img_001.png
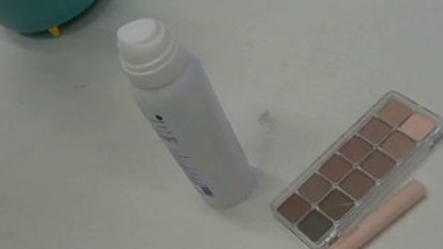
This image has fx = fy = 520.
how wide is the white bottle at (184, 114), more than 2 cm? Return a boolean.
true
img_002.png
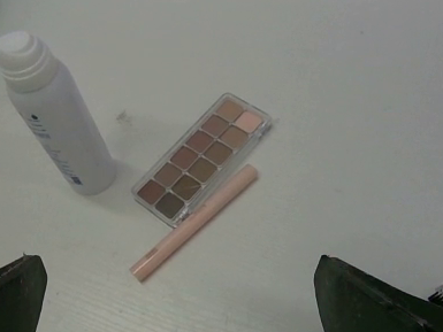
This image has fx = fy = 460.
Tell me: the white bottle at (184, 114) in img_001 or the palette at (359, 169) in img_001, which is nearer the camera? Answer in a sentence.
When the white bottle at (184, 114) in img_001 and the palette at (359, 169) in img_001 are compared by distance to the camera, the closer is the white bottle.
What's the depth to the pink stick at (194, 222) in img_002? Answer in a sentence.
The distance between the lens and the pink stick at (194, 222) in img_002 is 35.6 cm.
